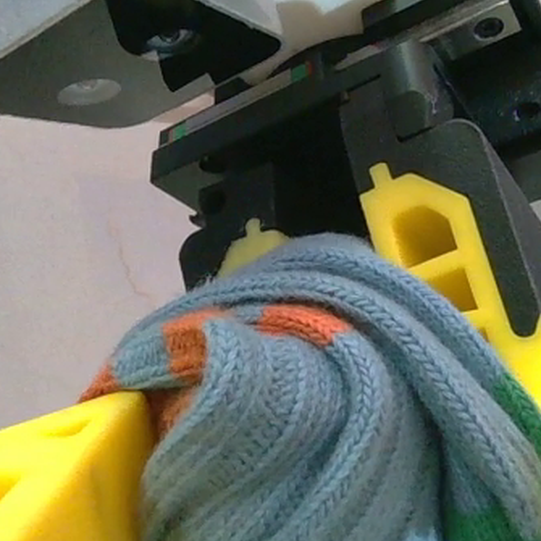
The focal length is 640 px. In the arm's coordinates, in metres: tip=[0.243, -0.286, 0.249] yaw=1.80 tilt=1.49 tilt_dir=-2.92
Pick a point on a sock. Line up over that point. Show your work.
Sock: pixel (341, 420)
Where the gripper would land: (352, 429)
Gap right in the image ≈ -0.003 m
Gap up in the image ≈ -0.010 m
Image right, in the arm's axes = (cos(yaw), sin(yaw)) = (cos(1.80), sin(1.80)) = (-0.227, 0.974)
Image up, in the arm's axes = (-sin(yaw), cos(yaw)) = (-0.974, -0.227)
Move = gap right × image right + gap up × image up = -0.003 × (-0.227, 0.974) + (-0.010) × (-0.974, -0.227) = (0.010, -0.001) m
Target = tip + move = (0.243, -0.286) + (0.010, -0.001) = (0.253, -0.287) m
Length of the move = √(0.010² + (-0.001)²) = 0.010 m
Lined up before moving (within 0.02 m)? 0.010 < 0.02, so yes
